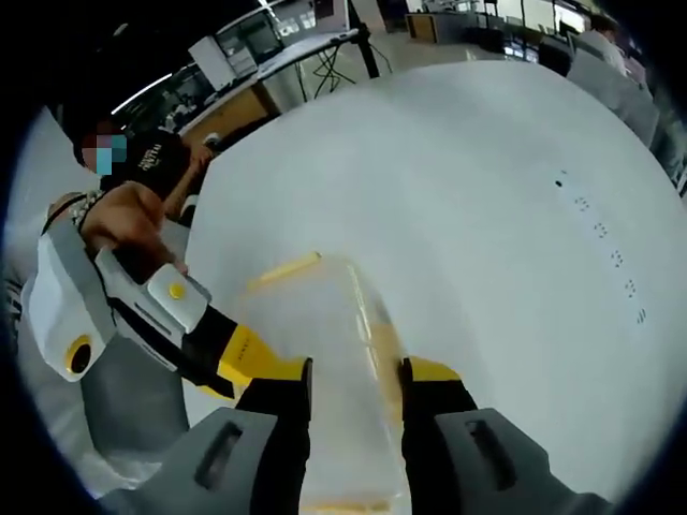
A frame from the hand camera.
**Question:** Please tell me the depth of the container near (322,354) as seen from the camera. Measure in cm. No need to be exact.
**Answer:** 20 centimetres

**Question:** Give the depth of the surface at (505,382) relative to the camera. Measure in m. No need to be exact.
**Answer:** 0.14 metres

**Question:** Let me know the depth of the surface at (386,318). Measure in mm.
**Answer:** 192 millimetres

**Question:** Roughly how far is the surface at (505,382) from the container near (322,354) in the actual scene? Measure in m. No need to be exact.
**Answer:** 0.16 metres

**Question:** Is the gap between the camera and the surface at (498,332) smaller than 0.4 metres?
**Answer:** yes

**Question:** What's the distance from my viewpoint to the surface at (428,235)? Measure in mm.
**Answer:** 214 millimetres

